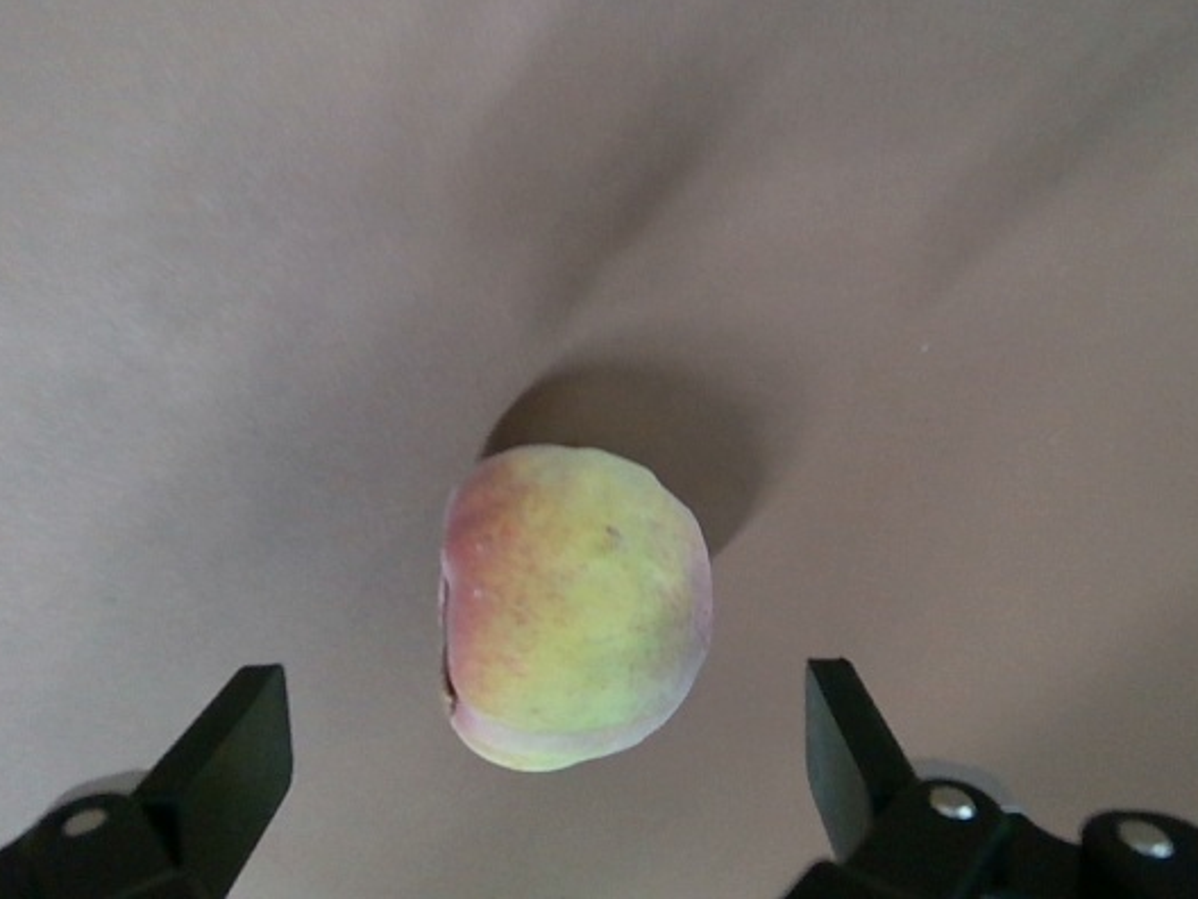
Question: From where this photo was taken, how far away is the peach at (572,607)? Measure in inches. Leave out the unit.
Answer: 7.9

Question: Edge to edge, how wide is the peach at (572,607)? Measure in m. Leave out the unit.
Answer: 0.067

